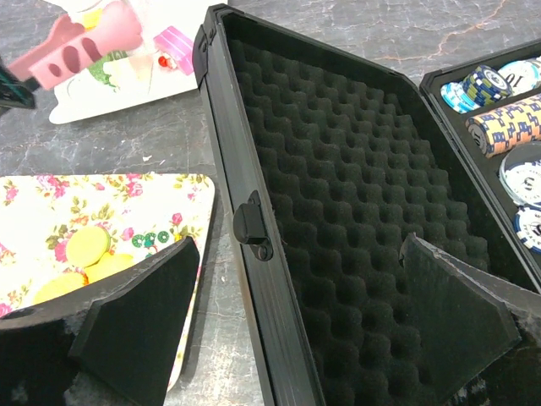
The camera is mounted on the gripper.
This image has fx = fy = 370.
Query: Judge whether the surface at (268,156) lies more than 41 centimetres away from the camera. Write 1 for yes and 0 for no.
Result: 0
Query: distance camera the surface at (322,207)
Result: 21.3 centimetres
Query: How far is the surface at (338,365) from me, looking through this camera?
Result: 16.4 centimetres
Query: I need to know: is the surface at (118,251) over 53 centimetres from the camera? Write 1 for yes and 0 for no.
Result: 0
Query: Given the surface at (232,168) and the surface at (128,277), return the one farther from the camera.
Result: the surface at (232,168)
